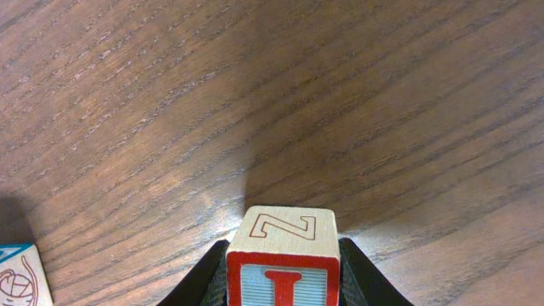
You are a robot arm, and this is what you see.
which is deeper the point at (508, 117) or the point at (107, 94) The point at (107, 94).
How much further from the camera does the point at (21, 65) appear to be than the point at (220, 292), in centimetres? ~3.3 cm.
Depth reading at the point at (85, 35), in centimetres? ~10.3 cm.
Range to the point at (284, 108), in centimetres? ~9.7 cm.
Tell me the distance from the viewpoint to the point at (291, 301). Answer in centimetres. ~7.9 cm.
Please estimate how far the point at (508, 117) lies from the point at (21, 65). Answer in centimetres. ~16.3 cm.
